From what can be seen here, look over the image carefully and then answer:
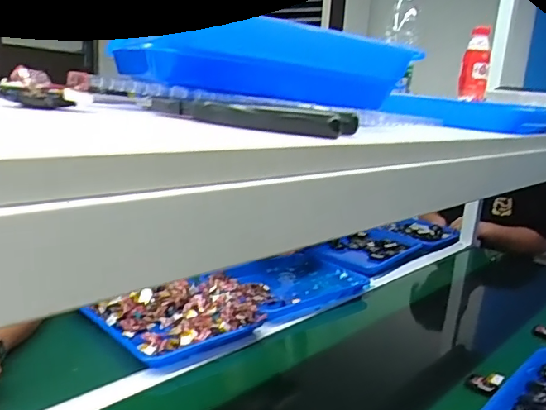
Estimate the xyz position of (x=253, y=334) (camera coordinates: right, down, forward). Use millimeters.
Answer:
(-35, 232, 926)

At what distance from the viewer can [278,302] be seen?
1.070 m

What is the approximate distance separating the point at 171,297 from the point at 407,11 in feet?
2.270

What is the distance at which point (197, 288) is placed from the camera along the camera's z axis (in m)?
1.054

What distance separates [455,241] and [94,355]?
1210 millimetres

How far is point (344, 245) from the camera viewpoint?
150.8 centimetres

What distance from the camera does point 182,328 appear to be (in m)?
0.887

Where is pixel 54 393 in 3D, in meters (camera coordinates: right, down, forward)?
(-0.312, 0.270, 0.737)

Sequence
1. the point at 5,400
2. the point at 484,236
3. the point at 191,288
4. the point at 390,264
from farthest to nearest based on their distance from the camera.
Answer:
the point at 484,236
the point at 390,264
the point at 191,288
the point at 5,400

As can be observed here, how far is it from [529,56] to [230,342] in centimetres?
173.5

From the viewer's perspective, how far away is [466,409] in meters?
0.746

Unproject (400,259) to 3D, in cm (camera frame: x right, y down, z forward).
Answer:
(35.1, 14.9, 141.9)

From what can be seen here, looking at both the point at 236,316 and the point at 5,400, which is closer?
the point at 5,400

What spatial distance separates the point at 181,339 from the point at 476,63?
909 millimetres

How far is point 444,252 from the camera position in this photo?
165.4 cm

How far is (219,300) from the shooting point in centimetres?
96.8

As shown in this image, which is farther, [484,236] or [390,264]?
[484,236]

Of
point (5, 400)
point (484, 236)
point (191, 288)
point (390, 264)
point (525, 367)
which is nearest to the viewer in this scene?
point (5, 400)

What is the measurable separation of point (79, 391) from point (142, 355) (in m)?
0.107

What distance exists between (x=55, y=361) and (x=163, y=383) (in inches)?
6.73

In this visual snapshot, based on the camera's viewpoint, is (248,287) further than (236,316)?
Yes

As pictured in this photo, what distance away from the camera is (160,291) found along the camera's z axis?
1.012m

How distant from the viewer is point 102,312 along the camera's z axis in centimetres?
95.2
